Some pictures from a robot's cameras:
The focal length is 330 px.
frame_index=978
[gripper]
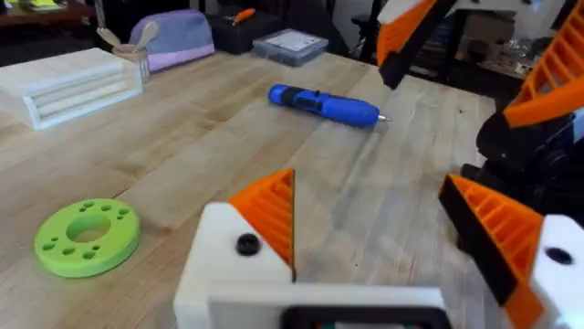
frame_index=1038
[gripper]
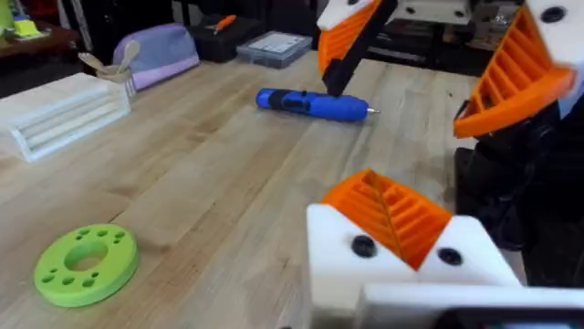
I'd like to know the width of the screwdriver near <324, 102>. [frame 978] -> 4.4 centimetres
